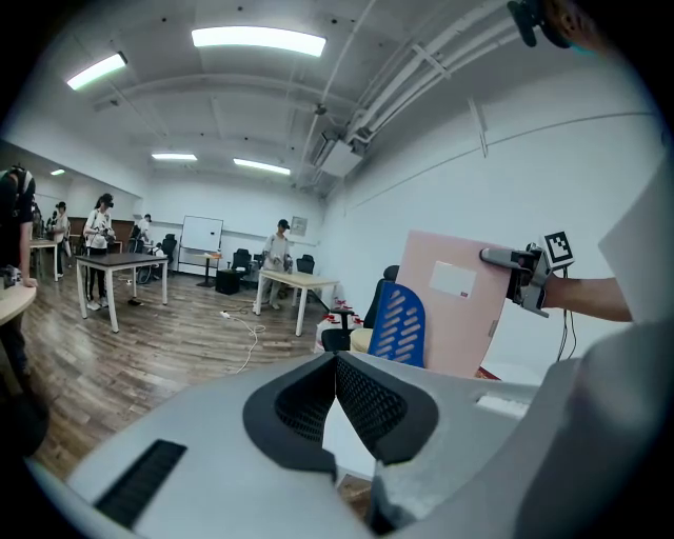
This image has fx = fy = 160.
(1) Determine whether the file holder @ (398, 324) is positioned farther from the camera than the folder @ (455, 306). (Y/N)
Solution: Y
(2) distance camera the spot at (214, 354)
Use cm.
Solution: about 127.9 centimetres
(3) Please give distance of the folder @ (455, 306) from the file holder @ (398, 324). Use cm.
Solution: about 13.2 centimetres
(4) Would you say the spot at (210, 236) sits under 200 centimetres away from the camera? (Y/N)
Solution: N
